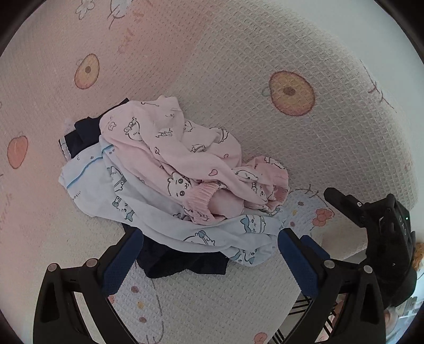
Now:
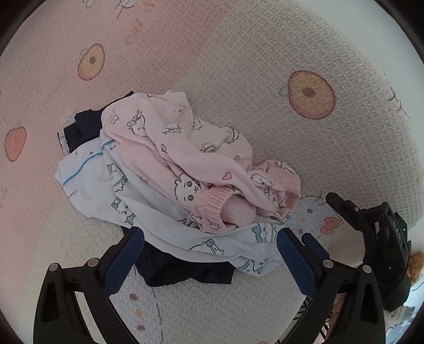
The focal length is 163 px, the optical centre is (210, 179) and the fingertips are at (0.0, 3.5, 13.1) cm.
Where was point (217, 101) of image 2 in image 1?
[206, 104]
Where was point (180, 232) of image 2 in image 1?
[175, 225]
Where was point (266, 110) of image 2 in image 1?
[251, 110]
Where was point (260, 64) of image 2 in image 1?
[243, 68]
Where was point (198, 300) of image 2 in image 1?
[196, 290]
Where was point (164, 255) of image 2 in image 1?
[161, 247]
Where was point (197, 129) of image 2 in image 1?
[188, 131]
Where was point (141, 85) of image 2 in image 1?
[135, 92]
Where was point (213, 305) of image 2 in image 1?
[210, 296]
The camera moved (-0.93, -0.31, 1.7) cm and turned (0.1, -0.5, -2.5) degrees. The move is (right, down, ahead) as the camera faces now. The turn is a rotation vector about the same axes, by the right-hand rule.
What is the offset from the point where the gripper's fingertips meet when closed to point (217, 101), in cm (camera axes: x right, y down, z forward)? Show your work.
In image 1: (206, 104)
Lens distortion: small
With the camera's turn undone = (206, 104) rotated by (-0.1, 0.5, 2.5) degrees = (211, 104)
Disparity in x = 211 - 217 = -6 px, too small to triangulate
Estimated depth: about 21.0 cm
Right of the camera: about 1.0 cm
Down from the camera: about -10.9 cm
From the fingertips = (right, down, depth) - fingertips = (1.0, -10.9, 21.0) - (0.0, 3.5, 13.1) = (1.0, -14.4, 7.9) cm
Between the fingers? no
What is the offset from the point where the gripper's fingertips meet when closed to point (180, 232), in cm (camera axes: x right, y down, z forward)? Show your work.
In image 1: (175, 225)
Lens distortion: small
With the camera's turn undone = (175, 225) rotated by (-0.1, 0.5, 2.5) degrees = (174, 224)
Disparity in y = 224 - 232 = -8 px, too small to triangulate
Estimated depth: about 14.1 cm
Right of the camera: about -2.7 cm
Down from the camera: about 4.8 cm
From the fingertips = (right, down, depth) - fingertips = (-2.7, 4.8, 14.1) - (0.0, 3.5, 13.1) = (-2.7, 1.3, 1.0) cm
Between the fingers? maybe
